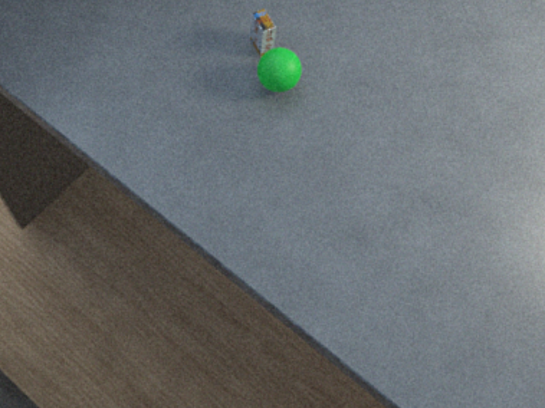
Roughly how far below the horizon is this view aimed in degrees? 65°
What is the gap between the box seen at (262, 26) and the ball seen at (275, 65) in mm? 17 millimetres
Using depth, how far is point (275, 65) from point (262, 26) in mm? 61 millimetres
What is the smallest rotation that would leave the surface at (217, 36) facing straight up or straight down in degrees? 0°
